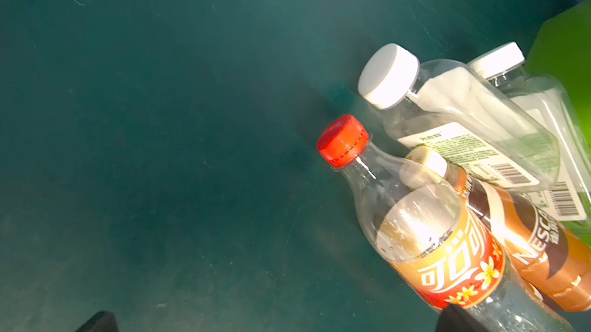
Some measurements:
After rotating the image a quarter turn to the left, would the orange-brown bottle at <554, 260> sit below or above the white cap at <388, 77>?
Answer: above
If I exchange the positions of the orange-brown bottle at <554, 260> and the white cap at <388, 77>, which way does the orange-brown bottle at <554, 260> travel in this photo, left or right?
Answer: left
